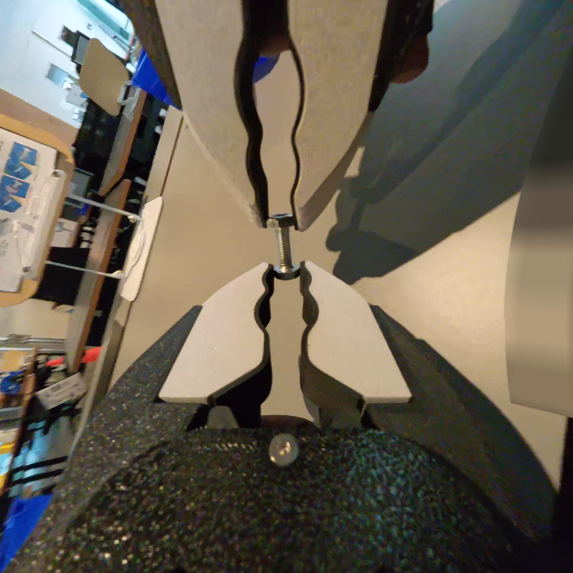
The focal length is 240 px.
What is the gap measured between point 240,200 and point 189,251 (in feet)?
0.87

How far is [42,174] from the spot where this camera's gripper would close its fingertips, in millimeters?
594

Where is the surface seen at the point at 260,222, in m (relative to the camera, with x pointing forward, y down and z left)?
(0.116, -0.031, 0.012)

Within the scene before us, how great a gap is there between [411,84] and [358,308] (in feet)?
0.52

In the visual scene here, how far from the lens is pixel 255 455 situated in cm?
4.9

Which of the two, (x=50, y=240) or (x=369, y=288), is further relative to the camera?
(x=50, y=240)

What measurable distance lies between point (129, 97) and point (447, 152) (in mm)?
2342

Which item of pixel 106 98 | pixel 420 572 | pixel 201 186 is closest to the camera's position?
pixel 420 572

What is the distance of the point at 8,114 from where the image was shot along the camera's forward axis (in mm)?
4980

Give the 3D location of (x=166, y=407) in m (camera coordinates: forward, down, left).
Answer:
(0.061, 0.031, 0.030)

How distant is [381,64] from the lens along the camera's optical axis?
6.9 cm

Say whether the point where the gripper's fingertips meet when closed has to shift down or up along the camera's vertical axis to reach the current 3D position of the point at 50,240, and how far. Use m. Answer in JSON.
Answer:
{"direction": "up", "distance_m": 0.081}

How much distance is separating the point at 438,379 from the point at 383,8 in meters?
0.10

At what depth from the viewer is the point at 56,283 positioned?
2.19 m

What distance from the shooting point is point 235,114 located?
8.3 cm

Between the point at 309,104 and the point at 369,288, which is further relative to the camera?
the point at 369,288

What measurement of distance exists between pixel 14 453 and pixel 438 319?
4.95 m

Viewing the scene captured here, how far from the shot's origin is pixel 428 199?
0.432ft

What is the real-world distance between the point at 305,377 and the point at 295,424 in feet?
0.34

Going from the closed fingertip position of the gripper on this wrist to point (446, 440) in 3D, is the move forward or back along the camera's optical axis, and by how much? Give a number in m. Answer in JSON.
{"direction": "back", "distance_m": 0.088}

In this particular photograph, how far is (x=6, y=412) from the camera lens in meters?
2.79

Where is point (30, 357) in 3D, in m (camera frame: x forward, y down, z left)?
(4.560, 1.339, 4.859)

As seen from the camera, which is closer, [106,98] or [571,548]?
[571,548]

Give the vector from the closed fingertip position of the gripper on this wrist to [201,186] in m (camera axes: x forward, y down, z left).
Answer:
(0.223, -0.142, 0.129)

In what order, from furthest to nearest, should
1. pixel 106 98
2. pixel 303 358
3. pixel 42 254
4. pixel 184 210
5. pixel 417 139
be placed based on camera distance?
pixel 106 98 → pixel 42 254 → pixel 184 210 → pixel 417 139 → pixel 303 358

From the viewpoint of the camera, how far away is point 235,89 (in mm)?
79

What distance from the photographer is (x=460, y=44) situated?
0.452ft
